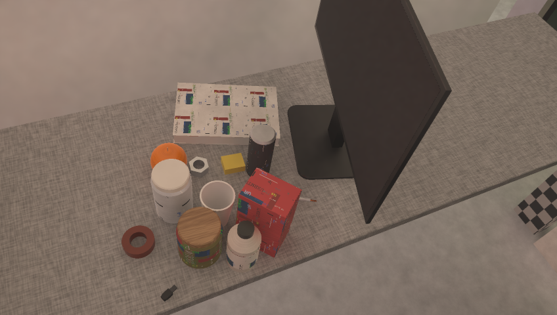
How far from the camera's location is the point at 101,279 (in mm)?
819

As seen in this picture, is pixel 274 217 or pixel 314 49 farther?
pixel 314 49

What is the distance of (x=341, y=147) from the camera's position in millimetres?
1060

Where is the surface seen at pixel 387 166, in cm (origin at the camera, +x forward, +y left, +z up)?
(71.9, -17.5, -1.4)

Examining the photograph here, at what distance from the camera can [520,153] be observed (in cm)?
113.4

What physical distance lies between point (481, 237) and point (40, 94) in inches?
71.41

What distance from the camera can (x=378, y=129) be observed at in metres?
0.754

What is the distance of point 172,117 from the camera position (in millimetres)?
1063

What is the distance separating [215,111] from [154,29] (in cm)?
27.9

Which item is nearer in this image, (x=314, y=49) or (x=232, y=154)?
(x=232, y=154)

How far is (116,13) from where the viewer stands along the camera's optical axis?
1047 mm

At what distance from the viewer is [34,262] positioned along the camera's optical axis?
0.823 m

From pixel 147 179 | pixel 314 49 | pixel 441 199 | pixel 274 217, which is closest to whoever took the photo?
pixel 274 217

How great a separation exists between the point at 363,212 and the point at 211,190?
295mm

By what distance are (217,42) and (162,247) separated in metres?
0.624

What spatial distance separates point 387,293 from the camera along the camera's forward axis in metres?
1.791

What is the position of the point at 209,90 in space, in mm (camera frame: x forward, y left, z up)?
(1088, 168, 163)
